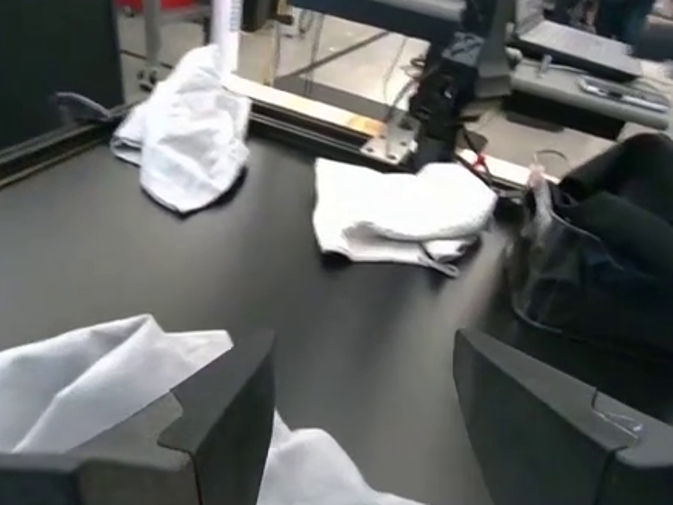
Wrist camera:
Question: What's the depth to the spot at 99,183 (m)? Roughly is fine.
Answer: 0.50 m

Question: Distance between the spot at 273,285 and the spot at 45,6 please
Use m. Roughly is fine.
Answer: 1.53 m

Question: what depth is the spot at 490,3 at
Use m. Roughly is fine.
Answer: 0.51 m

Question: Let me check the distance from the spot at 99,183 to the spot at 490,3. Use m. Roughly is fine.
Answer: 0.44 m

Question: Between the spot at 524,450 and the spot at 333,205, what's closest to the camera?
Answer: The spot at 524,450

